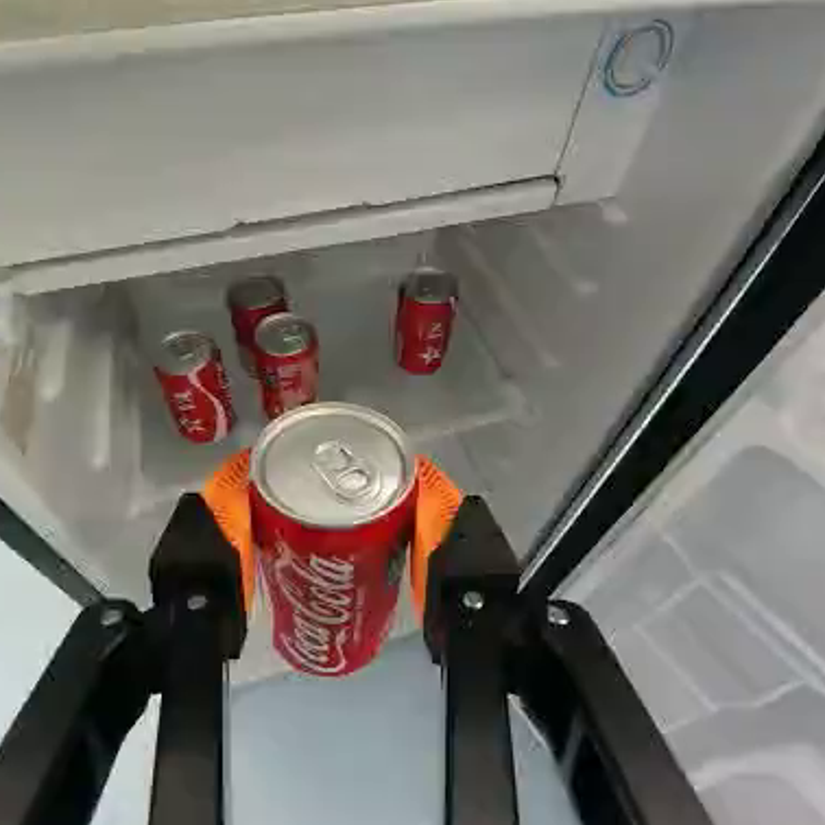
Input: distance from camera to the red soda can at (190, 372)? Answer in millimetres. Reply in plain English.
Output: The red soda can at (190, 372) lies at roughly 431 mm from the camera.
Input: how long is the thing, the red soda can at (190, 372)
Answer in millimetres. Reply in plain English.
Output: The span of the red soda can at (190, 372) along its longest direction is 107 mm.
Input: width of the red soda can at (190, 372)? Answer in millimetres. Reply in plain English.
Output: The breadth of the red soda can at (190, 372) is about 53 mm.
